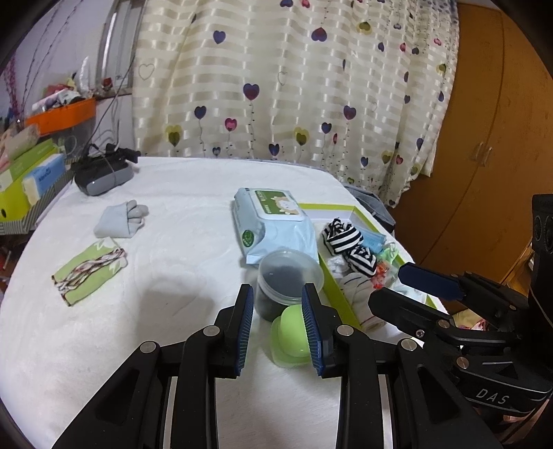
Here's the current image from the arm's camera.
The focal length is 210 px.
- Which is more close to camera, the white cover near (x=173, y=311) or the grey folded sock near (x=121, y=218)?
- the white cover
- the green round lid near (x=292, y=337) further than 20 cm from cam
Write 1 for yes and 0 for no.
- 0
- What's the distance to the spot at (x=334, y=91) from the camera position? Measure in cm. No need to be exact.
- 63 cm
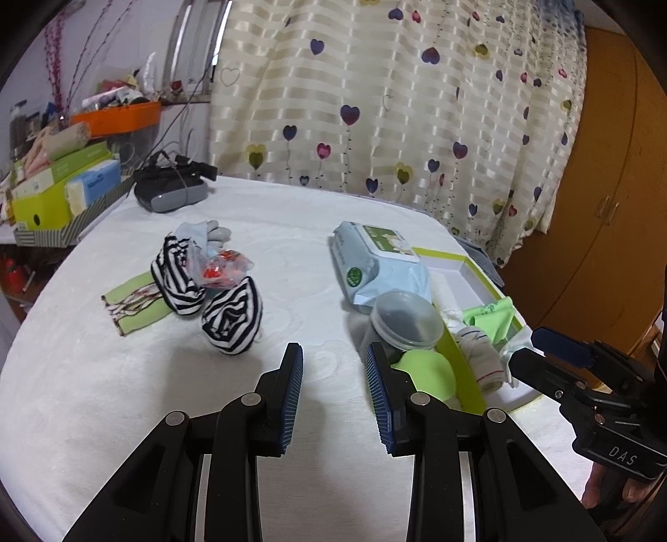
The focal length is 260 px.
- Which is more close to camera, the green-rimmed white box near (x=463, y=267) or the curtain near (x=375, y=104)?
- the green-rimmed white box
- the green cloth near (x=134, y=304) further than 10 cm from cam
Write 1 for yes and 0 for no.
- 1
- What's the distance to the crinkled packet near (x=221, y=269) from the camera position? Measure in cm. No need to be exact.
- 21 cm
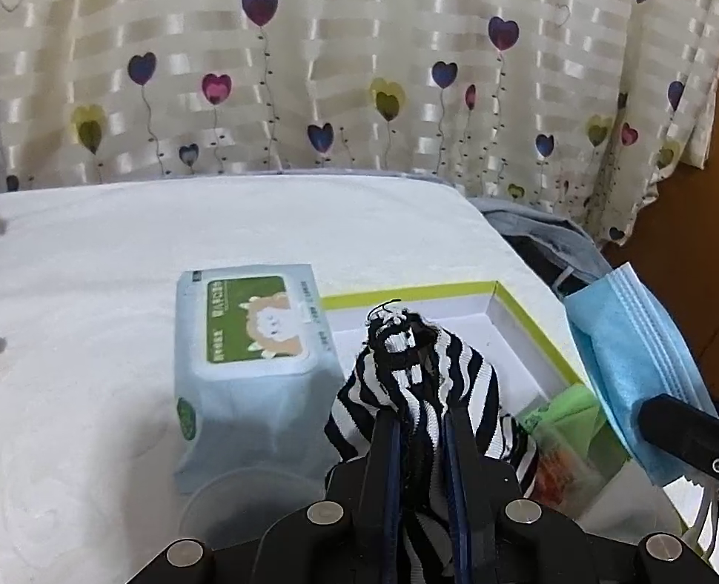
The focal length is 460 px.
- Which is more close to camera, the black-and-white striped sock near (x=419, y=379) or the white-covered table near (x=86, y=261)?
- the black-and-white striped sock
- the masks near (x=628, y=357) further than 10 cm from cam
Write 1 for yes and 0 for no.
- 1
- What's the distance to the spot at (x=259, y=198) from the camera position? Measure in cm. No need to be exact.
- 48 cm
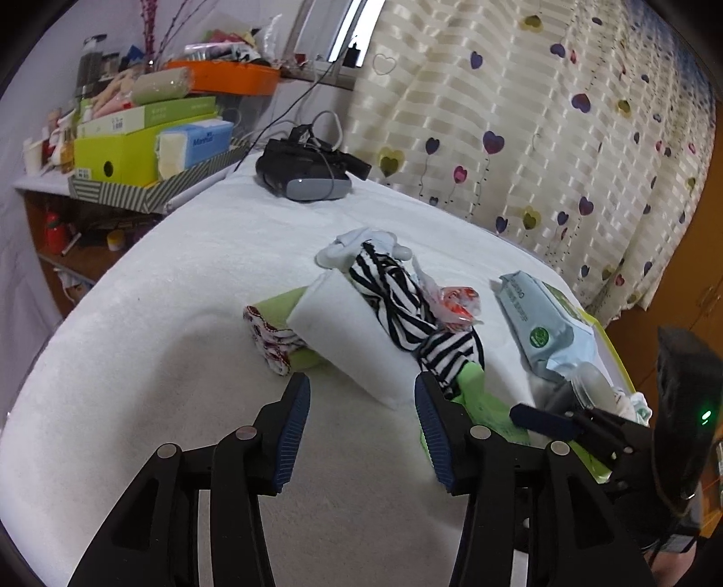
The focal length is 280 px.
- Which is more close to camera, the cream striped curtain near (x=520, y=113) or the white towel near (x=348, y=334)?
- the white towel
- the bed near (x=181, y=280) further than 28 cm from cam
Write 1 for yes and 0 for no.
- 0
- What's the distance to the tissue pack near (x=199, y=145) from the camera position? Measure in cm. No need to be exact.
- 31 cm
